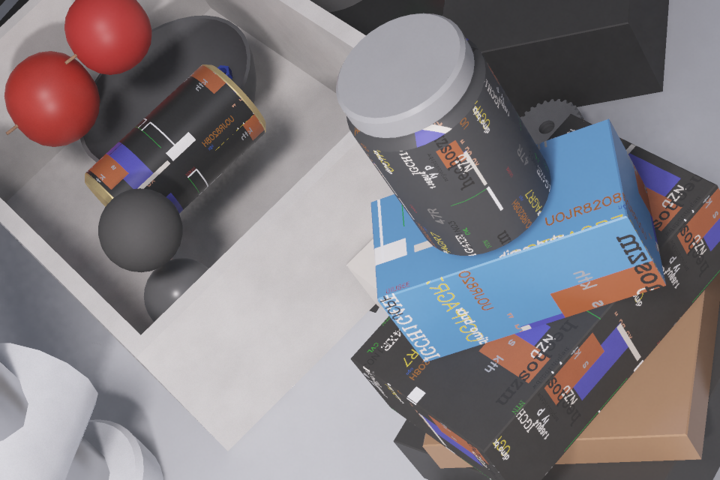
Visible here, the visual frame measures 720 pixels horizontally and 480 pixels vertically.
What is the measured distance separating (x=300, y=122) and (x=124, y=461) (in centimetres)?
31.2

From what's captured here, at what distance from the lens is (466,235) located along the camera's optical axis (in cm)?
92.6

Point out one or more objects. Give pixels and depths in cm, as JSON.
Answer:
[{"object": "ball", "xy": [140, 230], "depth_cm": 121.1}, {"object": "box", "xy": [536, 269], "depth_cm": 94.7}]

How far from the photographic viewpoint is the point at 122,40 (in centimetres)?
134.2

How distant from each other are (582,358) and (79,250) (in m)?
0.556

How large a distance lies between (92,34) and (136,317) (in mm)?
209

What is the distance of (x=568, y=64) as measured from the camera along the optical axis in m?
1.240

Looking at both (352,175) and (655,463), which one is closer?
(655,463)

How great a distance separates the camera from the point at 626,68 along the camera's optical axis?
1.234m

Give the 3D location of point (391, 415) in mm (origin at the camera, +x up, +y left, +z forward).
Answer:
(-114, -21, 1188)

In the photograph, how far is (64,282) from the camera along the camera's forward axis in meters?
1.219

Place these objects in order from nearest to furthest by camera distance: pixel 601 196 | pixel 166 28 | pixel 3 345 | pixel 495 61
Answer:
pixel 601 196, pixel 3 345, pixel 495 61, pixel 166 28

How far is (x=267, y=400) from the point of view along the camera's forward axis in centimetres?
123.2

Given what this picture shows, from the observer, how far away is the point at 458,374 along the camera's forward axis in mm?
989

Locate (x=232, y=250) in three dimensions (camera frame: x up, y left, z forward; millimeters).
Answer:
(-7, 81, 1165)

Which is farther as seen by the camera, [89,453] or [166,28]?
[166,28]

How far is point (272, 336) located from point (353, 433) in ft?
0.273

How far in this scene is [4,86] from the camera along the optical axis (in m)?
1.439
